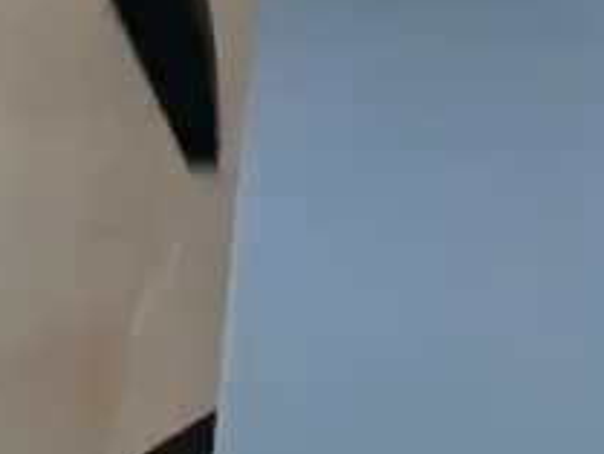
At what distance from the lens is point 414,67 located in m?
0.096

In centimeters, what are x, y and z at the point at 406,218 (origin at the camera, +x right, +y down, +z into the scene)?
(1.0, -0.1, 8.8)

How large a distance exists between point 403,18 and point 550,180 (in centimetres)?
2.4

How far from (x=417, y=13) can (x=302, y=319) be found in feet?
0.118

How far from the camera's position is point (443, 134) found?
9.2cm

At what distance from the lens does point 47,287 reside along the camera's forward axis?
0.507ft

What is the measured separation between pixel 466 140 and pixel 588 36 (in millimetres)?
19

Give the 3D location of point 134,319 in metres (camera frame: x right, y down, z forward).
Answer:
(-0.026, 0.015, 0.149)

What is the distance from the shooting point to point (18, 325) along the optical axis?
0.151 metres

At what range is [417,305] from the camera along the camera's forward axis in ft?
0.276

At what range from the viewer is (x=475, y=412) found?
0.263 feet

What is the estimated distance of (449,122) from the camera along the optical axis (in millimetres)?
93

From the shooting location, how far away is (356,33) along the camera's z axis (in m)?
0.099

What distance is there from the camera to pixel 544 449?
0.256 ft

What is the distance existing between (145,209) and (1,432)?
4.2 cm

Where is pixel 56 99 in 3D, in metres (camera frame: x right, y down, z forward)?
(-0.043, -0.022, 0.176)
